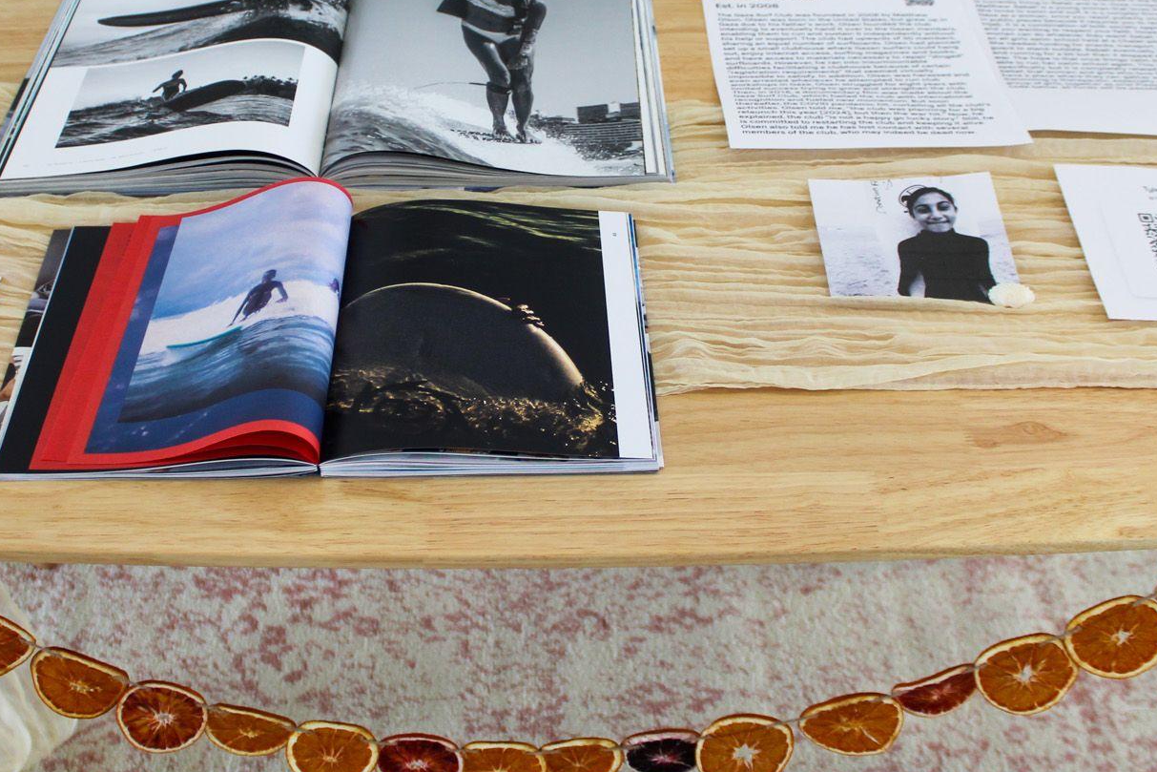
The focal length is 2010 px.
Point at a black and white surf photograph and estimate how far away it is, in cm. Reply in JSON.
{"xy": [492, 68], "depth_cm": 146.8}
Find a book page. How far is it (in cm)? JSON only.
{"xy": [192, 66], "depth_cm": 145.8}
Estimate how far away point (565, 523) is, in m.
1.164
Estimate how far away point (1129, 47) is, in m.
1.528
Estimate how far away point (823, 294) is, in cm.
130.6
